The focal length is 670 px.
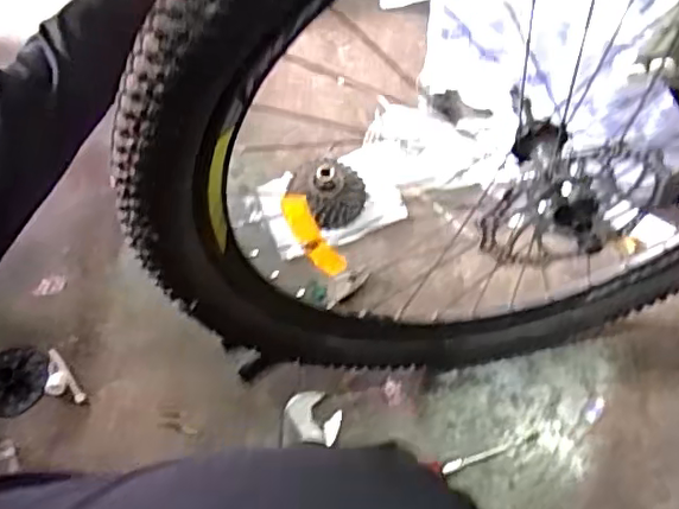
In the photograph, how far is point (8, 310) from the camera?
84.9cm

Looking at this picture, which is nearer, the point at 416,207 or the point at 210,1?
the point at 210,1

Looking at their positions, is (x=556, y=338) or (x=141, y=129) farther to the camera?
(x=556, y=338)

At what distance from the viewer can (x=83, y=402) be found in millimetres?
809

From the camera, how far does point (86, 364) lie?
0.821 meters

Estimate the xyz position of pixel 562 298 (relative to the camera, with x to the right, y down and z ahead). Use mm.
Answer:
(250, 44, 765)

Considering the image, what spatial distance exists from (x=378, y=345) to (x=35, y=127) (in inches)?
16.78

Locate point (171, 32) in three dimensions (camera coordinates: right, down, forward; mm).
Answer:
(-89, -118, 344)

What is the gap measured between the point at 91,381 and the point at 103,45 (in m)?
0.407

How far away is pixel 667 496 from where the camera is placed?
760 millimetres

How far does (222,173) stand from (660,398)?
59.6 cm

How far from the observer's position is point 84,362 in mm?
822

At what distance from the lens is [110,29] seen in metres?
0.861

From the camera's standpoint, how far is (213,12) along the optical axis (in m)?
0.327

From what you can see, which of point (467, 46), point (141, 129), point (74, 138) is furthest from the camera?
point (467, 46)

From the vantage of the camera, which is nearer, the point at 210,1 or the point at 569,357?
the point at 210,1

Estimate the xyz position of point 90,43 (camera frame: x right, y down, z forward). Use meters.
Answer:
(-0.317, -0.272, 0.837)

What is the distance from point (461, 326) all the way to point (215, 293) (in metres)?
0.308

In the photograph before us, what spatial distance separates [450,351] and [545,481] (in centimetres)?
16.7

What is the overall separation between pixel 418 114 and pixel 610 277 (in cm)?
36.7

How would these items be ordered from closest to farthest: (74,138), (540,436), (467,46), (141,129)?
(141,129) < (74,138) < (540,436) < (467,46)

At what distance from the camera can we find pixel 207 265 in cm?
53.9

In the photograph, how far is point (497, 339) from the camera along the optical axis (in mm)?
790
